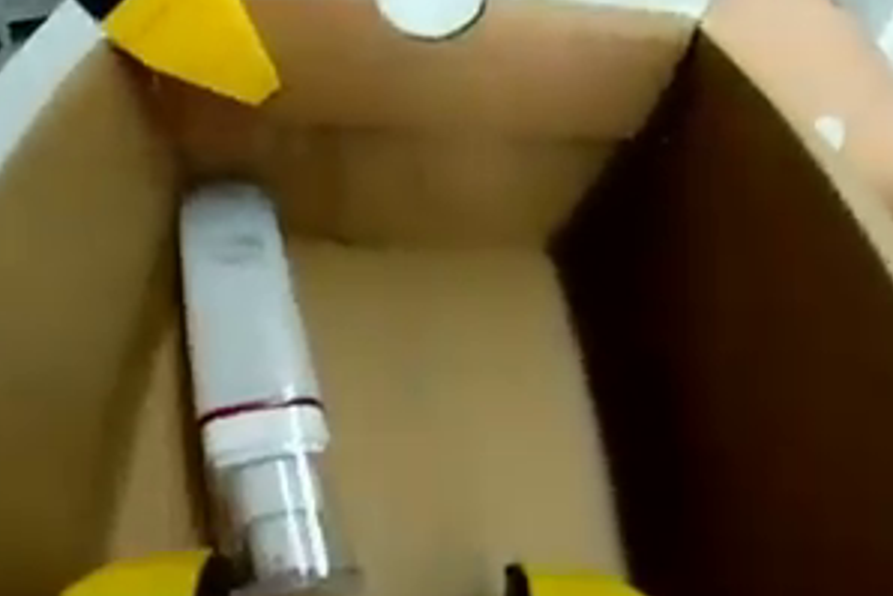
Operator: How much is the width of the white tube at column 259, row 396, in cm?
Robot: 2.7 cm
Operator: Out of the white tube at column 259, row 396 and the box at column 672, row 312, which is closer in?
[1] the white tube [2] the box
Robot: 1
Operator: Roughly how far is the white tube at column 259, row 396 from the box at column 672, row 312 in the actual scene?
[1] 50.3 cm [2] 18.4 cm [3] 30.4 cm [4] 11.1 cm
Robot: 4
